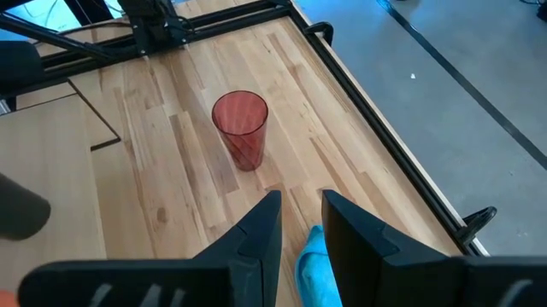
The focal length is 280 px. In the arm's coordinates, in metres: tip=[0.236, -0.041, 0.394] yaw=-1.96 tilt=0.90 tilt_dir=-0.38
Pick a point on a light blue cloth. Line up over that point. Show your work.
Light blue cloth: at (314, 276)
Going straight down, the gripper lands at: (287, 292)
Offset right in the picture ~ 0.040 m
Offset up in the picture ~ 0.019 m
Picture right, in the arm's axes = (cos(yaw), sin(yaw)) = (cos(-1.96), sin(-1.96)) = (-0.379, -0.925)
Picture up, in the arm's axes = (-sin(yaw), cos(yaw)) = (0.925, -0.379)
Move = offset right * picture right + offset up * picture up = 0.040 * (-0.379, -0.925) + 0.019 * (0.925, -0.379) = (0.002, -0.044) m
Target = tip + move = (0.236, -0.041) + (0.002, -0.044) = (0.238, -0.085) m
Length of the move = sqrt(0.002**2 + (-0.044)**2) = 0.044 m
Lined up before the move (within 0.02 m)? 0.044 >= 0.02, so no
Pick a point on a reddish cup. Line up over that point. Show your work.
Reddish cup: at (240, 109)
Going straight down, the gripper lands at: (287, 292)
Offset right in the picture ~ -0.080 m
Offset up in the picture ~ 0.277 m
Picture right, in the arm's axes = (cos(yaw), sin(yaw)) = (cos(-1.96), sin(-1.96)) = (-0.379, -0.925)
Picture up, in the arm's axes = (-sin(yaw), cos(yaw)) = (0.925, -0.379)
Move = offset right * picture right + offset up * picture up = -0.080 * (-0.379, -0.925) + 0.277 * (0.925, -0.379) = (0.287, -0.031) m
Target = tip + move = (0.236, -0.041) + (0.287, -0.031) = (0.523, -0.072) m
Length of the move = sqrt(0.287**2 + (-0.031)**2) = 0.289 m
Lined up before the move (within 0.02 m)? 0.289 >= 0.02, so no
